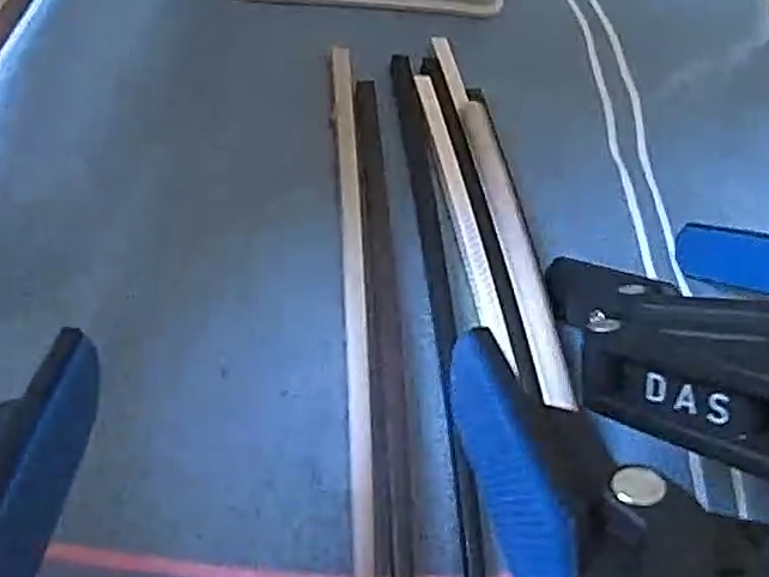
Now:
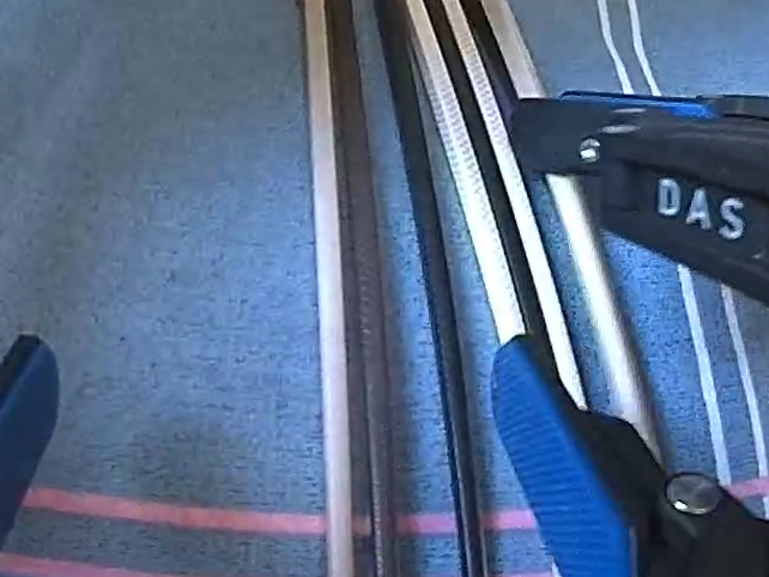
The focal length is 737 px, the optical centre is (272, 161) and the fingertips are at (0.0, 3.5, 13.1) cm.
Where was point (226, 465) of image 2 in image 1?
[268, 532]
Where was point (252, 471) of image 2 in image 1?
[289, 538]
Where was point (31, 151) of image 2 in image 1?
[94, 258]
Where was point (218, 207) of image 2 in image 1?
[260, 309]
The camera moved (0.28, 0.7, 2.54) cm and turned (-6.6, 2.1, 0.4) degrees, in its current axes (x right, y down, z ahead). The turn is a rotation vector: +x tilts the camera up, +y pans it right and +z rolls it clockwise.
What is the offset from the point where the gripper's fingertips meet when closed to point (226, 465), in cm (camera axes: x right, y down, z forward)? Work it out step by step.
Same point in image 1: (268, 532)
Lens distortion: too large to triangulate
Estimated depth ~ 13.6 cm
Right of the camera ~ -0.9 cm
Down from the camera ~ 6.0 cm
Offset = (right, down, depth) - fingertips = (-0.9, 6.0, 13.6) - (0.0, 3.5, 13.1) = (-0.9, 2.5, 0.5) cm
Would closing now pinch that exact spot? no
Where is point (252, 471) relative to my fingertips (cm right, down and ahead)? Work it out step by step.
Same point in image 1: (289, 538)
Lens distortion: too large to triangulate
Estimated depth ~ 13.6 cm
Right of the camera ~ -0.4 cm
Down from the camera ~ 6.1 cm
Offset = (right, down, depth) - fingertips = (-0.4, 6.1, 13.6) - (0.0, 3.5, 13.1) = (-0.4, 2.6, 0.5) cm
Would closing now pinch that exact spot? no
